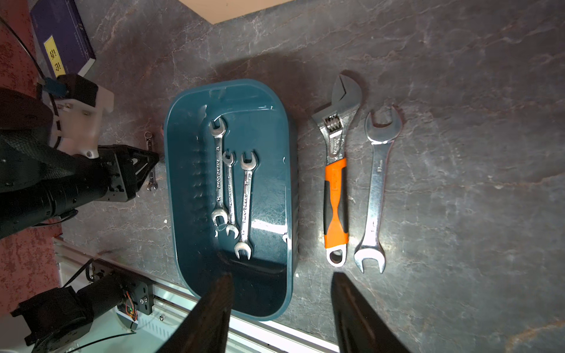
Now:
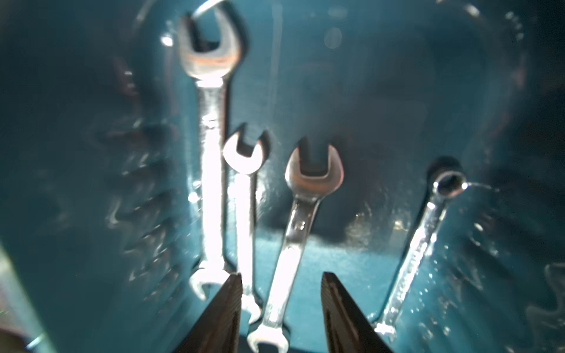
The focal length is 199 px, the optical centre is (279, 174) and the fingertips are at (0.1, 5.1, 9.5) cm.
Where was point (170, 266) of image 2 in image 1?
[203, 208]
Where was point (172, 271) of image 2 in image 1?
[204, 211]
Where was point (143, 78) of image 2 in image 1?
[200, 138]
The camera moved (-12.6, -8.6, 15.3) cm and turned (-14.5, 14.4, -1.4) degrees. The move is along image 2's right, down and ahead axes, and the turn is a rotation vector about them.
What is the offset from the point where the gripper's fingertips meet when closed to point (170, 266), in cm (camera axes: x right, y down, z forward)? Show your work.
In image 1: (203, 208)
Lens distortion: small
With the camera's turn undone = (203, 208) rotated by (14.5, -14.4, 1.4) degrees = (139, 155)
Parallax in y = 155 − 266 = -111 px
Pixels from centre = 155 − 174 = -19 px
Depth = (focal length × move down − pixels from centre × move ahead) / parallax = (199 × (-8.6) − (-19) × 15.3) / (-111) = (-1711.4 − (-290.7)) / (-111) = -1420.7 / (-111) = 12.8 cm
Right of the camera ≈ -7.0 cm
Down from the camera ≈ 5.6 cm
From the fingertips = (right, down, depth) − fingertips = (-7.0, 5.6, 12.8) − (0.1, 5.1, 9.5) = (-7.1, 0.5, 3.3) cm
If I closed now, would that point be between the fingertips? no
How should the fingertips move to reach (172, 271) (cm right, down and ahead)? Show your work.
In image 1: (204, 211)
Lens distortion: small
With the camera's turn undone = (204, 211) rotated by (14.5, -14.4, 1.4) degrees = (141, 159)
Parallax in y = 159 − 271 = -112 px
Pixels from centre = 159 − 174 = -15 px
Depth = (focal length × move down − pixels from centre × move ahead) / parallax = (199 × (-8.6) − (-15) × 15.3) / (-112) = (-1711.4 − (-229.5)) / (-112) = -1481.9 / (-112) = 13.2 cm
Right of the camera ≈ -7.1 cm
Down from the camera ≈ 6.1 cm
From the fingertips = (right, down, depth) − fingertips = (-7.1, 6.1, 13.2) − (0.1, 5.1, 9.5) = (-7.2, 1.0, 3.7) cm
If I closed now, would that point be between the fingertips? no
